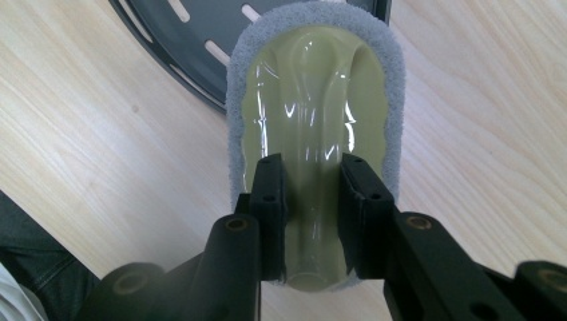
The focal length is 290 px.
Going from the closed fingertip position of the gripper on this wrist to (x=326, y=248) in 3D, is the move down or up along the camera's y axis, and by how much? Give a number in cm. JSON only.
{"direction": "down", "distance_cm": 2.2}

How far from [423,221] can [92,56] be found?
27.6cm

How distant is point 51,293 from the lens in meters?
0.371

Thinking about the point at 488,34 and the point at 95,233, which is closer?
the point at 488,34

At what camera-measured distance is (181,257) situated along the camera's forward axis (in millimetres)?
276

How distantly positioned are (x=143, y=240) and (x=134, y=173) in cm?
6.5

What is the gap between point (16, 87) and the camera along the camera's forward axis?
24.8cm

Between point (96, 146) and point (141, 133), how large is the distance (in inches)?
1.71

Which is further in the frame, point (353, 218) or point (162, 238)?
point (162, 238)

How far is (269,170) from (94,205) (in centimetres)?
24.8

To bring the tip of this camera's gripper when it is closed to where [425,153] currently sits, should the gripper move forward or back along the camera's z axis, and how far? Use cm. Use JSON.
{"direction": "forward", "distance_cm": 13.5}

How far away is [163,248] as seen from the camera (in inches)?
10.80

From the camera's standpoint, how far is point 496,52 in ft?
0.752

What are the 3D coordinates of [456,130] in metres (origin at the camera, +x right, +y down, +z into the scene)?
(0.147, -0.026, 0.243)

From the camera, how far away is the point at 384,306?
27.9cm

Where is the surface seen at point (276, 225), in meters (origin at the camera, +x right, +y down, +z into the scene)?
(-0.002, 0.017, 0.077)

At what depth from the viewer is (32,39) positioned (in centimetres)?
23.9

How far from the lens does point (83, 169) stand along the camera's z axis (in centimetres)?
26.1

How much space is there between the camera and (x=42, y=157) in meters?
0.261

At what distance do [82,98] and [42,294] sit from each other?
0.284 m

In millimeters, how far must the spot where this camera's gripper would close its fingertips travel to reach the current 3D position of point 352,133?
27

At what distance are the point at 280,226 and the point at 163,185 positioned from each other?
0.696ft

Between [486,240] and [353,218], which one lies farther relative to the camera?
[486,240]

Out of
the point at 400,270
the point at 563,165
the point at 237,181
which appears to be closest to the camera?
the point at 400,270

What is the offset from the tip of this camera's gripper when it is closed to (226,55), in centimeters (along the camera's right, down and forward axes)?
(-5.4, -9.4, 12.3)

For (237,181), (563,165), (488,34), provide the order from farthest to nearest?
(563,165), (488,34), (237,181)

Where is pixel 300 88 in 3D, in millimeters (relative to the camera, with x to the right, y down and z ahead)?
(6, -24, 96)
